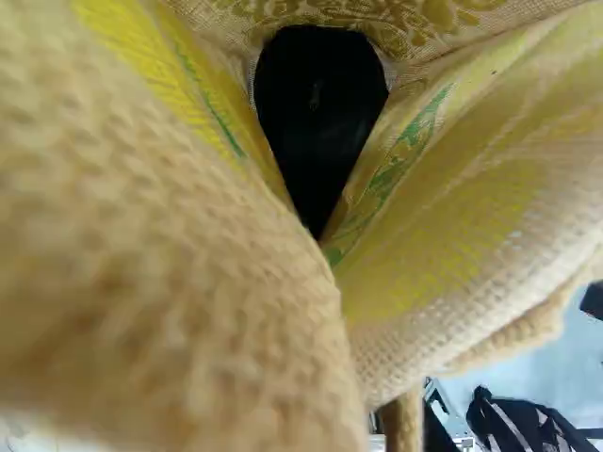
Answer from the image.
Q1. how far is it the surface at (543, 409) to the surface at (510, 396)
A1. 0.125 meters.

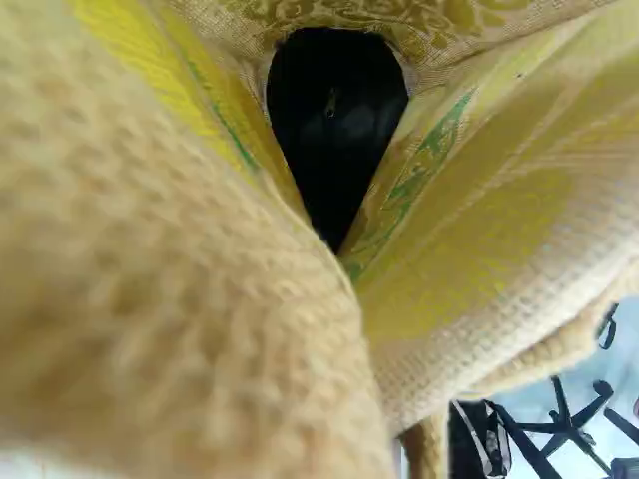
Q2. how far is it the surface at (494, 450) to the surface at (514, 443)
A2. 0.138 meters.

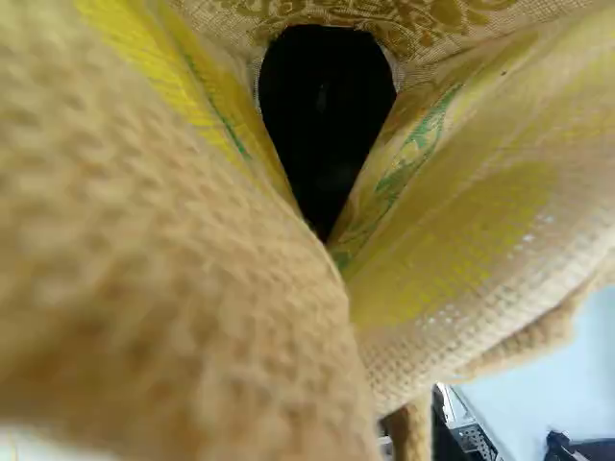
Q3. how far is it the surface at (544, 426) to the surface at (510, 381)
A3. 0.236 meters.

